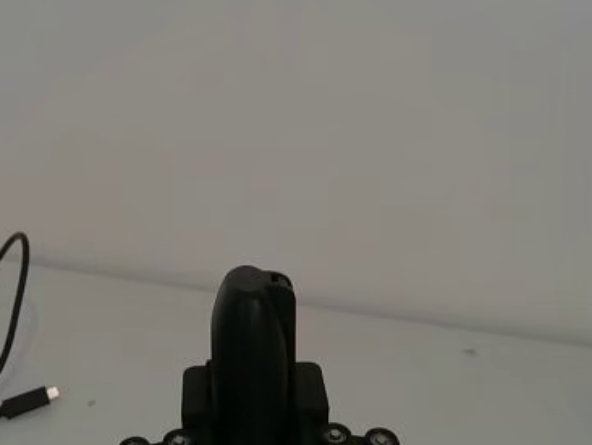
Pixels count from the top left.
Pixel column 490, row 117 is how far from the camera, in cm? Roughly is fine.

Maybe 45cm.

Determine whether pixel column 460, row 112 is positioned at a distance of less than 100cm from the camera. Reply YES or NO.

YES.

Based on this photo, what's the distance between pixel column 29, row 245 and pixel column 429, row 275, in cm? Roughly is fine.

Roughly 32cm.

